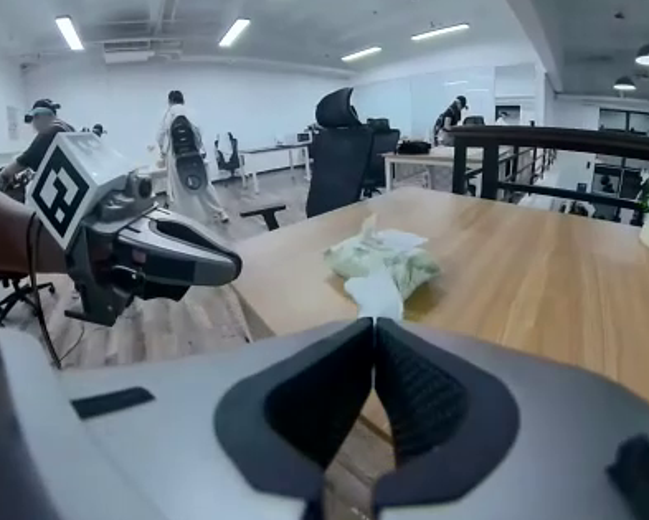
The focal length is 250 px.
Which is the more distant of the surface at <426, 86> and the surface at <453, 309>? the surface at <426, 86>
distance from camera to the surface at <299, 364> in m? 0.08 meters
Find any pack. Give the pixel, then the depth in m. <378, 260>, 0.37 meters
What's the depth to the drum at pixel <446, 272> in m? I don't see any drum in this image.
